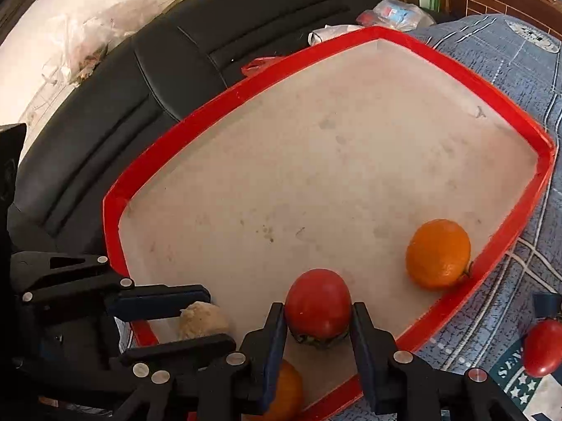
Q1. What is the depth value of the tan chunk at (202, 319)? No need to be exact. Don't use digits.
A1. eleven centimetres

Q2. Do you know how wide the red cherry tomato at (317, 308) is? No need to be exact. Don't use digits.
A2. three centimetres

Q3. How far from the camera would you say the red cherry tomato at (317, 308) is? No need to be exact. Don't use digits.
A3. ten centimetres

